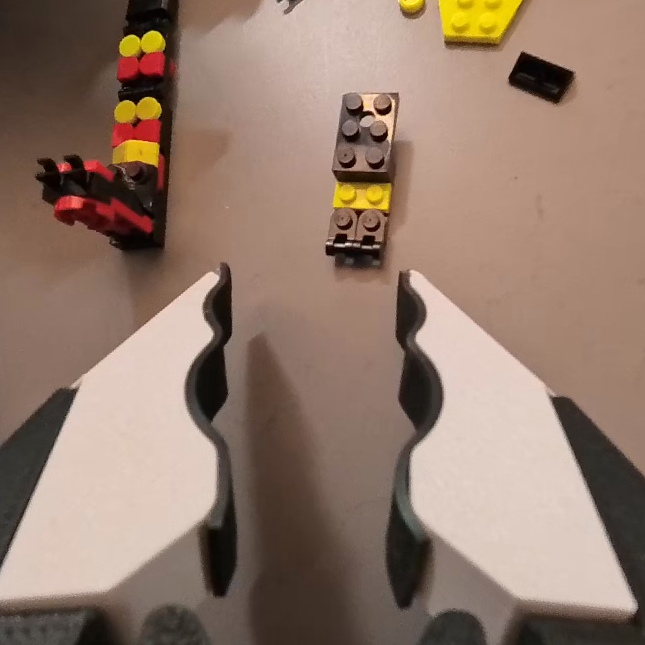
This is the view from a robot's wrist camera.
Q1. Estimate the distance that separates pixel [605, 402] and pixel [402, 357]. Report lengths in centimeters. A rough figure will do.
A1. 5

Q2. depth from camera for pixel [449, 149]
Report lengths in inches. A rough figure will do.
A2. 6

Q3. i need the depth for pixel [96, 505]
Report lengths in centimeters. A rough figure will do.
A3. 7

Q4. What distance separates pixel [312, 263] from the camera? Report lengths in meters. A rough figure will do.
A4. 0.17

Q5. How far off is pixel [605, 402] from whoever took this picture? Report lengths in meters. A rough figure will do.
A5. 0.14

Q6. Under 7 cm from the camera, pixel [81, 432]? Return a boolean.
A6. false

